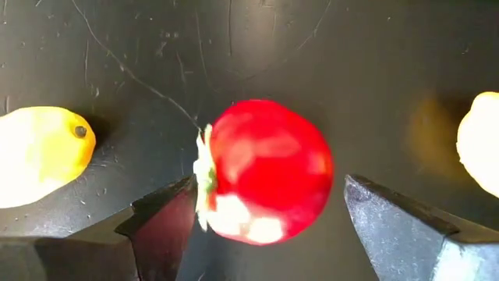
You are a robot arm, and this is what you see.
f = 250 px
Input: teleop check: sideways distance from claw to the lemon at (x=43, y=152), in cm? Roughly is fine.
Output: 12 left
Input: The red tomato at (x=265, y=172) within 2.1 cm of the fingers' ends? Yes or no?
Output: Yes
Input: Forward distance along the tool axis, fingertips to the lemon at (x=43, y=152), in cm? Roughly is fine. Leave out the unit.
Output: 2
